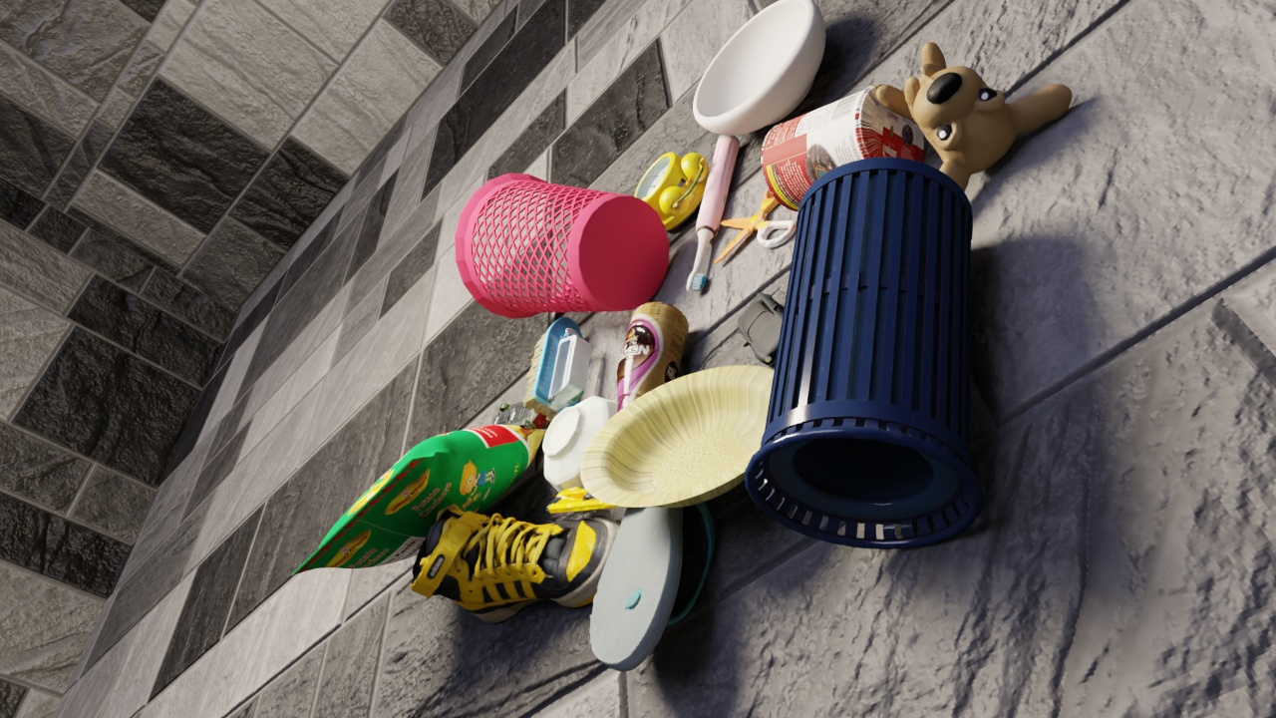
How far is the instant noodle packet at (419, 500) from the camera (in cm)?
96.3
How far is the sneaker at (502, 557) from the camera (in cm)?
85.1
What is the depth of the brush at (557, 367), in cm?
105.1
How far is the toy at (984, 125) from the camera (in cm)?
72.8
